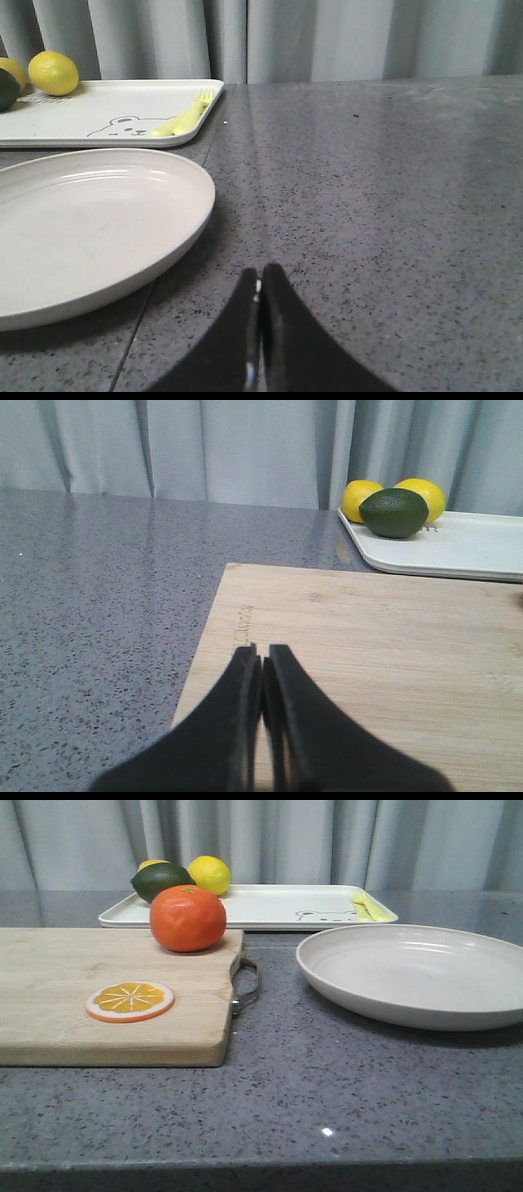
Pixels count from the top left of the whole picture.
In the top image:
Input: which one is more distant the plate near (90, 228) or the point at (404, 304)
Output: plate near (90, 228)
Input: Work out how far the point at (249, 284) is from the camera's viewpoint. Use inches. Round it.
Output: 4
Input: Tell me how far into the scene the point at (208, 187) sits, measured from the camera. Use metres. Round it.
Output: 0.29
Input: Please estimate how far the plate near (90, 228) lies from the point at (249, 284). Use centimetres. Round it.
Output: 23
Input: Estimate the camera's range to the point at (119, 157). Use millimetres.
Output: 356
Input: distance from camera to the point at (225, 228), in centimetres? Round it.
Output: 29
